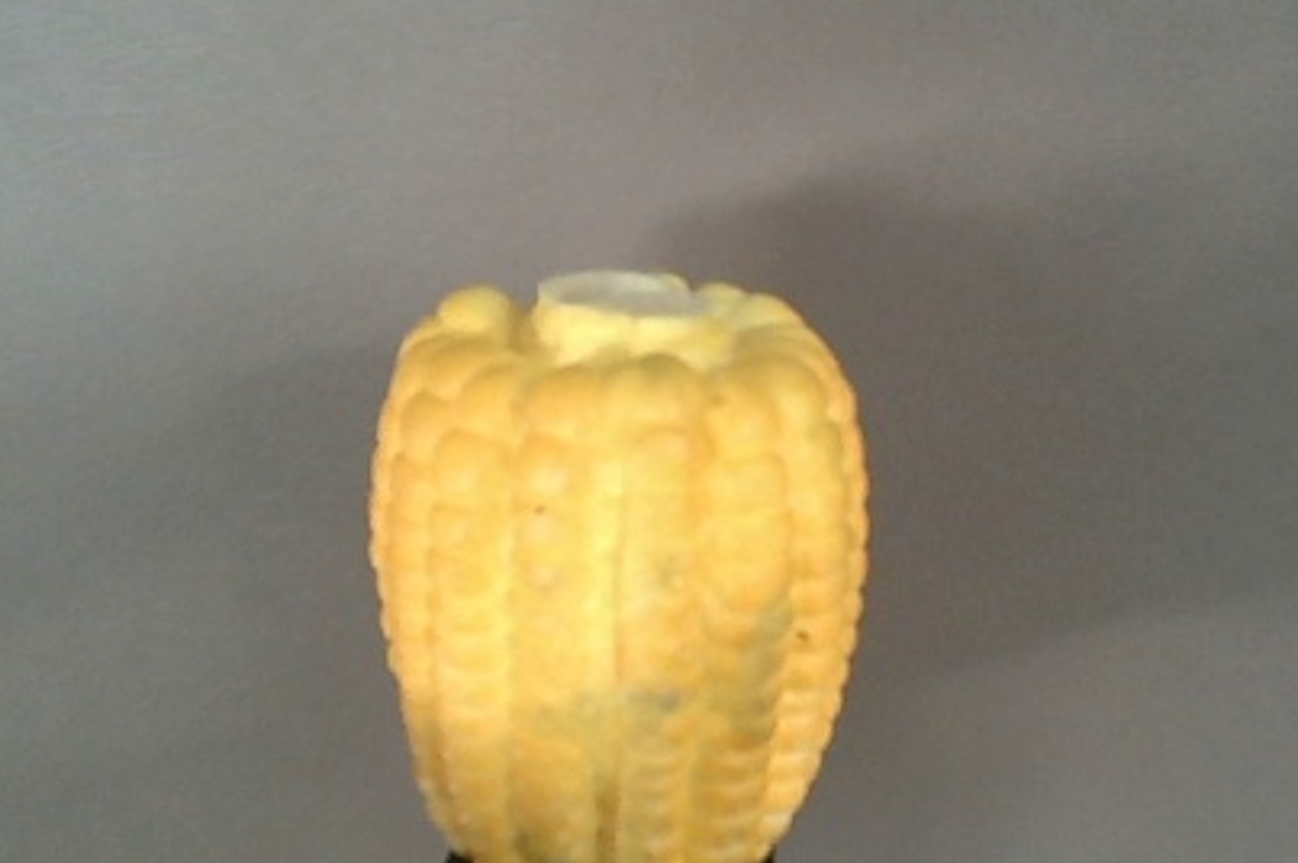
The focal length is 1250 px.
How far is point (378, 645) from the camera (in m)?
0.215
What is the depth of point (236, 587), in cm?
21.0
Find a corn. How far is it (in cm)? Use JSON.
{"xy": [616, 491], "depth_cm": 11.5}
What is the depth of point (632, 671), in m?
0.118
